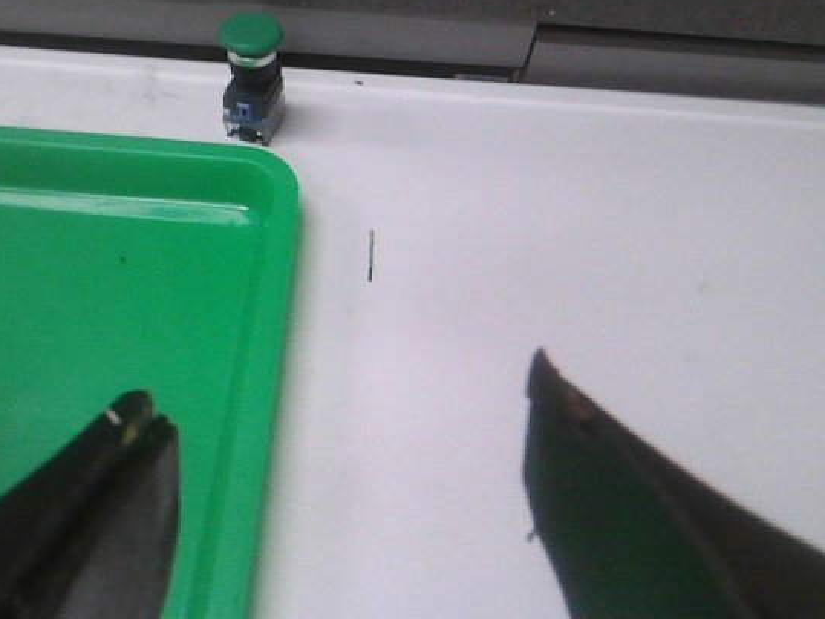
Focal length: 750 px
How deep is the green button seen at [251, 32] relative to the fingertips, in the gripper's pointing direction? 0.35 meters.
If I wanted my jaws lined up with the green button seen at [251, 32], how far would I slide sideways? Left: 0.05 meters.
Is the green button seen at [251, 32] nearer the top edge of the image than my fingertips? Yes.
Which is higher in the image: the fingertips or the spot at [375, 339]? The spot at [375, 339].
